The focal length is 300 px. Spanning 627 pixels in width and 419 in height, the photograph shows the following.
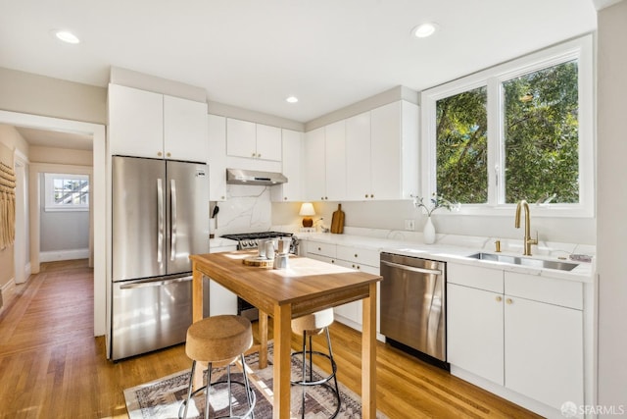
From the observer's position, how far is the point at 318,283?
4.77 ft

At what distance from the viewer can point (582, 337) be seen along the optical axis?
1.70m

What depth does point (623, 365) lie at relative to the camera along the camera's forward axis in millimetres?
1430

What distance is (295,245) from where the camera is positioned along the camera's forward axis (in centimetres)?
368

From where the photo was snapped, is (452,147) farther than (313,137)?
No

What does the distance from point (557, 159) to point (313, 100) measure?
2369mm

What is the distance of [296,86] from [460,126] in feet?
5.57

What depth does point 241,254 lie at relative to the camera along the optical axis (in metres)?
2.18

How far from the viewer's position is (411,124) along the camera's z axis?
313cm

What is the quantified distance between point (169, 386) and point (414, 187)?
2786mm

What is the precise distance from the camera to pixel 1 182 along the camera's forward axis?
3713 millimetres

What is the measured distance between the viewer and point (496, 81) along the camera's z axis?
267 centimetres

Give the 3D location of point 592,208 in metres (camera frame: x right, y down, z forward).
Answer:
(1.98, -0.01, 2.14)

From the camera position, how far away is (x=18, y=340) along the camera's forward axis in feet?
9.54

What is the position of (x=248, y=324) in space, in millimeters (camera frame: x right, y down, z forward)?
(-368, 647, 1698)

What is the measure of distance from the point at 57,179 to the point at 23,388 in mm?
6839

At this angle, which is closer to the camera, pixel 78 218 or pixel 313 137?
pixel 313 137

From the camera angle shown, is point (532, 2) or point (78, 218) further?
point (78, 218)

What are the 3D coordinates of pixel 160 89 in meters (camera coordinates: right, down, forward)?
(-1.44, -1.12, 2.83)

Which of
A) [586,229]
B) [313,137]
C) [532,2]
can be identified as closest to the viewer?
[532,2]

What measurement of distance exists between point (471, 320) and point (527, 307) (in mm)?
390

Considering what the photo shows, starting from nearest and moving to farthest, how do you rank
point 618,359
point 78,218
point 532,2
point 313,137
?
point 618,359 → point 532,2 → point 313,137 → point 78,218

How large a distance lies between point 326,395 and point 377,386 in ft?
1.28
